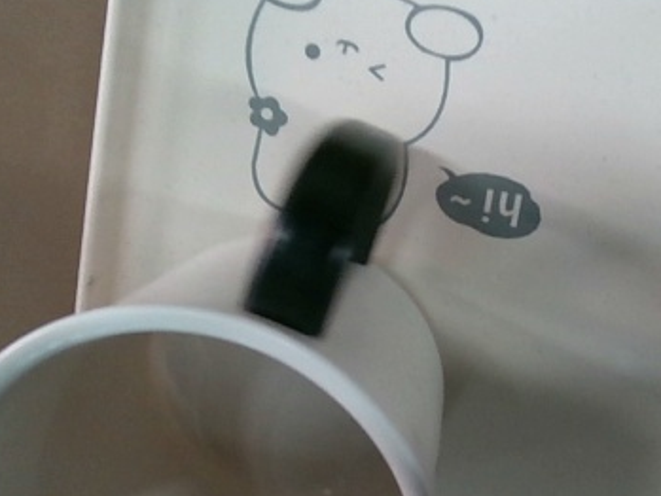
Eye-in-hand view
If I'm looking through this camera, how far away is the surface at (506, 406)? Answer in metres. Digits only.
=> 0.208
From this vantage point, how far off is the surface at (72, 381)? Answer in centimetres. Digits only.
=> 18.0
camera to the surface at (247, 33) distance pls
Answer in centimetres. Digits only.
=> 20.1
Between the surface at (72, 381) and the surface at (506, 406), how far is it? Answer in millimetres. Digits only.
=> 116
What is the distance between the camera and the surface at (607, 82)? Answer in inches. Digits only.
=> 7.1
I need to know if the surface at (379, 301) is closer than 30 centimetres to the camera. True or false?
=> True
